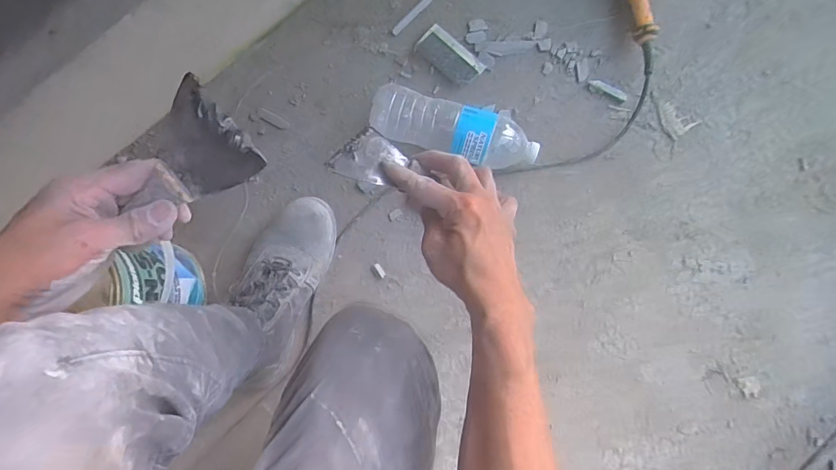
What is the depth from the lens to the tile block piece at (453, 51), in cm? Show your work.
Opposite edges: (422, 35), (475, 77)
Real size parallel to the image plane ≈ 10.8 cm
Apparent size = √((475 − 422)² + (77 − 35)²) = 68 px
Focal length ≈ 430 px
Distance = focal length × real size / apparent size = 430 × 10.8 / 68 = 68.3 cm
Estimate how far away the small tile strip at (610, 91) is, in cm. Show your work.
Opposite edges: (587, 81), (627, 99)
Real size parallel to the image plane ≈ 6.9 cm
Apparent size = √((627 − 587)² + (99 − 81)²) = 44 px
Distance = focal length × real size / apparent size = 430 × 6.9 / 44 = 67.4 cm
